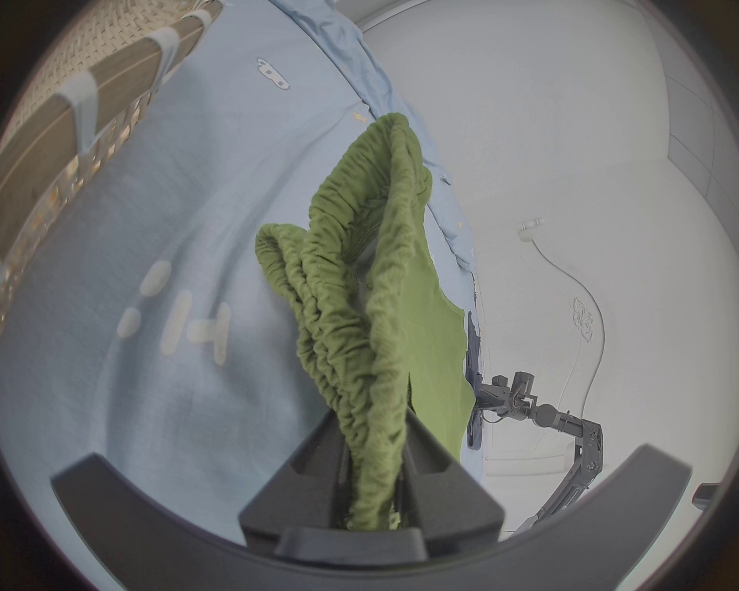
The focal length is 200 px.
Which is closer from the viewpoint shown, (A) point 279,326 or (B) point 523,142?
(A) point 279,326

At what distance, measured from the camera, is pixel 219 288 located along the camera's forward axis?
80 mm

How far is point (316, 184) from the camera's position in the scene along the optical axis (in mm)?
155

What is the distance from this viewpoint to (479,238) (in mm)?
1254

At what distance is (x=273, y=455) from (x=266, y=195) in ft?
0.497

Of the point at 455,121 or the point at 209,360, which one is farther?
the point at 455,121

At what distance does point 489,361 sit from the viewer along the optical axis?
2.883 feet

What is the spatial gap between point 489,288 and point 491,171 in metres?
1.009

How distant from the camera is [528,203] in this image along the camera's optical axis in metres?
1.162

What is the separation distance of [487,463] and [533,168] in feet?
6.583

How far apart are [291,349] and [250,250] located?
2.36 inches

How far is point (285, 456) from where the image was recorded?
0.087 m

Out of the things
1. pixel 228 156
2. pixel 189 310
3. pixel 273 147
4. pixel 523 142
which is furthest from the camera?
pixel 523 142

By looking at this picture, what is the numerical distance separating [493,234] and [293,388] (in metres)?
1.489

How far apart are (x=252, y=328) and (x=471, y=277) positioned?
1169mm

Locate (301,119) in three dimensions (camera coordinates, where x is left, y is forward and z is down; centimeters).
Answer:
(6.7, 15.2, -17.6)

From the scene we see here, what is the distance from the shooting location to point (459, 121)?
3.331 feet

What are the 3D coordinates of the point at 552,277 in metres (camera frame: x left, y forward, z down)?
(-0.994, 0.847, -0.098)

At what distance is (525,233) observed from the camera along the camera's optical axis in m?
1.054

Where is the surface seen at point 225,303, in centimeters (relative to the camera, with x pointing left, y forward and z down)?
(6.8, 8.2, 0.3)

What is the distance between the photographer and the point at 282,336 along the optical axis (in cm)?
10.6

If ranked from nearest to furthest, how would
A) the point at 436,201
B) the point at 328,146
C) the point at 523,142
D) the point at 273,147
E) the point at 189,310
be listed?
the point at 189,310 < the point at 273,147 < the point at 328,146 < the point at 436,201 < the point at 523,142

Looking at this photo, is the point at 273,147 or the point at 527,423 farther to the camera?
the point at 527,423
